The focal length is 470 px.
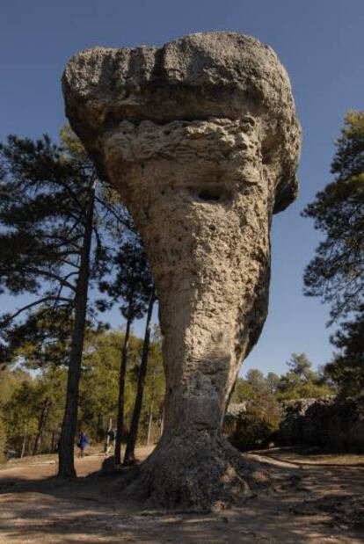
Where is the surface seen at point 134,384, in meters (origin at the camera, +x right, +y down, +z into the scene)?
(-3.32, 7.95, 33.09)

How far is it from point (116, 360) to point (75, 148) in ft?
53.6

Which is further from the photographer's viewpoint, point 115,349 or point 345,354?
point 115,349

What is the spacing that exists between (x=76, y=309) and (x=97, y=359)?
16.0m

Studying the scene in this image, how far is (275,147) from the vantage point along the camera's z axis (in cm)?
1184

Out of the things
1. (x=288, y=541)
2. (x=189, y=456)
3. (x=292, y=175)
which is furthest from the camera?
(x=292, y=175)

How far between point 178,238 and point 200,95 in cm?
340

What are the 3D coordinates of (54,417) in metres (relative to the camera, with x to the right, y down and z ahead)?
(-9.48, 10.82, 34.72)

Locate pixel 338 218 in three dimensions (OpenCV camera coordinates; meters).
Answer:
(4.56, -1.57, 13.70)

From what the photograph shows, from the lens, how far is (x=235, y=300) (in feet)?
33.6

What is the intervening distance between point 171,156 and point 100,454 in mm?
16280

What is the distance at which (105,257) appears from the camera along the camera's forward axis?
14977mm

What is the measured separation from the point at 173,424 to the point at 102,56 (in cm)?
872

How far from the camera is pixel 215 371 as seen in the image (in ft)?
31.0

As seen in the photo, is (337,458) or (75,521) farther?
(337,458)

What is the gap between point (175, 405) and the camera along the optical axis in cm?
915

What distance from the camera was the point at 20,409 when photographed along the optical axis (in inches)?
1297

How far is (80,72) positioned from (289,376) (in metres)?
35.2

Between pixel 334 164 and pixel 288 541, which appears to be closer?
pixel 288 541

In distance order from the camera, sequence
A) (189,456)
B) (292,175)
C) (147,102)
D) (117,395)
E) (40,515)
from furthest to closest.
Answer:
(117,395), (292,175), (147,102), (189,456), (40,515)

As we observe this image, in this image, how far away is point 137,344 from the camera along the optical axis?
2886cm

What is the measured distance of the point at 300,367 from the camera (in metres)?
67.4

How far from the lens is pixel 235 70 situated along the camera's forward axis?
1070 cm
